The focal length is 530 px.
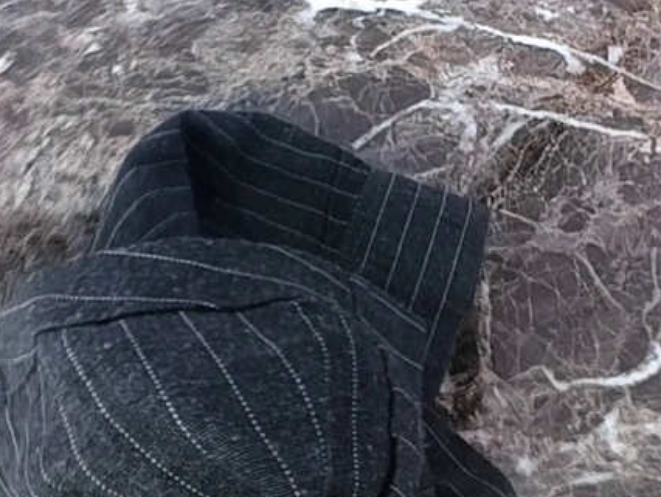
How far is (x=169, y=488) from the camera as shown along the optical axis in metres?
0.103

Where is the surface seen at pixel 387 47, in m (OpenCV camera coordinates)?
(0.027, -0.093, 0.235)

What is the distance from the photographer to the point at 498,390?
0.199m

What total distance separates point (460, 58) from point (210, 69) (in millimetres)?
116

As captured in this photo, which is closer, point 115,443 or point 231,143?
point 115,443

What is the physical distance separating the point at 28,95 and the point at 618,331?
11.70 inches

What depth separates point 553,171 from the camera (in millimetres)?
222

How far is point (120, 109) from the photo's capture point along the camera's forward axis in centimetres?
22.6

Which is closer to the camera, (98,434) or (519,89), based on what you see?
(98,434)

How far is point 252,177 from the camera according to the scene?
206 mm

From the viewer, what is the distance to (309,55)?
233 millimetres

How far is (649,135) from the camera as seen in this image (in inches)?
8.96

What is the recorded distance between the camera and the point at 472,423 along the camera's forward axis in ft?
0.645

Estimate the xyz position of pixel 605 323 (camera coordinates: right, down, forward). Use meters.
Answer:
(0.118, 0.032, 0.206)

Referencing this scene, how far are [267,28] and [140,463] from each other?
0.663 ft

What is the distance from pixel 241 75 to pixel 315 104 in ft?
0.123

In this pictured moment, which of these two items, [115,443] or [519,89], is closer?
[115,443]

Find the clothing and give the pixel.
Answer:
(235, 387)
